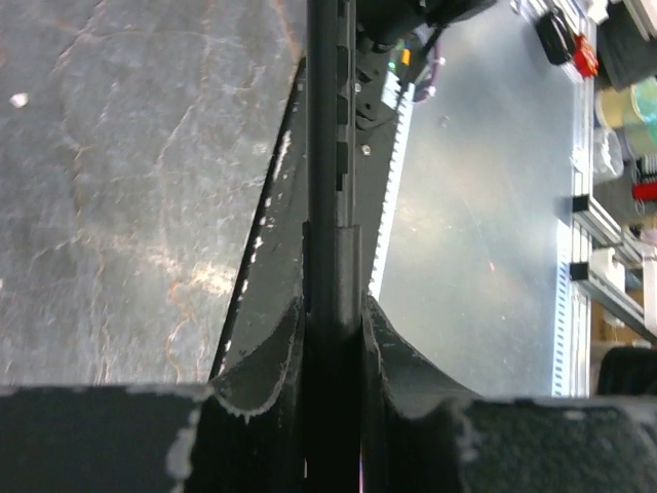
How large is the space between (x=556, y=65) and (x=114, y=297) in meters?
0.746

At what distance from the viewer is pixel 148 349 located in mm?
264

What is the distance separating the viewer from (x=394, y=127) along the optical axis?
43.1 cm

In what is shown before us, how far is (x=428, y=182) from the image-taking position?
0.456 m

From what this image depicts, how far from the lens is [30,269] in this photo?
0.761 feet

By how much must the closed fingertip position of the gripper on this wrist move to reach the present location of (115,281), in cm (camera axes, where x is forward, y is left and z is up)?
(10.8, 12.4, -0.1)

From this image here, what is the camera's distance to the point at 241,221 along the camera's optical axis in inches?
12.40

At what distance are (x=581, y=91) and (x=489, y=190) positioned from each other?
1.371 ft

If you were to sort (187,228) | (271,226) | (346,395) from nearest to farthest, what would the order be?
(346,395) → (187,228) → (271,226)

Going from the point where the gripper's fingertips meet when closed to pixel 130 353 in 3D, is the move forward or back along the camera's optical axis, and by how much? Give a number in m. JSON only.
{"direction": "forward", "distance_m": 0.108}

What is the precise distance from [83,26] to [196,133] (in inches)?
3.39

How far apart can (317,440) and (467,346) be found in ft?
1.301

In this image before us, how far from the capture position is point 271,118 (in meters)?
0.342

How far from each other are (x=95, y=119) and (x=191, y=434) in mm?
273

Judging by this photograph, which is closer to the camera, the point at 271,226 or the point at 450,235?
the point at 271,226

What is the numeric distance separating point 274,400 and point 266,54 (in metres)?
0.333

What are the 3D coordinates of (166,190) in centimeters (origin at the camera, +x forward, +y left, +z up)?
(28.3, 10.2, 3.5)

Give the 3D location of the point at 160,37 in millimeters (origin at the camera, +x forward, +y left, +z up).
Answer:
(293, 111, 138)

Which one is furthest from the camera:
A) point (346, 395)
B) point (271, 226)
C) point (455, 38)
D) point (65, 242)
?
point (455, 38)

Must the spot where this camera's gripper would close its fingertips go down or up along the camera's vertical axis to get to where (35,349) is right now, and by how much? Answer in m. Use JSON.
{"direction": "down", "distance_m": 0.033}

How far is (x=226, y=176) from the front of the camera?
12.26 inches

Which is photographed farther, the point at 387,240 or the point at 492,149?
the point at 492,149

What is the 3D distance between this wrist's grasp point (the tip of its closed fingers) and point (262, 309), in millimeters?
174

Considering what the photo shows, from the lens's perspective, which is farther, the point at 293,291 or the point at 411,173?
the point at 411,173

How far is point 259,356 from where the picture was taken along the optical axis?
94 millimetres

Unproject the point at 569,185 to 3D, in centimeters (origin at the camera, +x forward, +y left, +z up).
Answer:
(69.2, -38.5, 9.7)

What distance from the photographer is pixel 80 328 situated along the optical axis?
0.797 feet
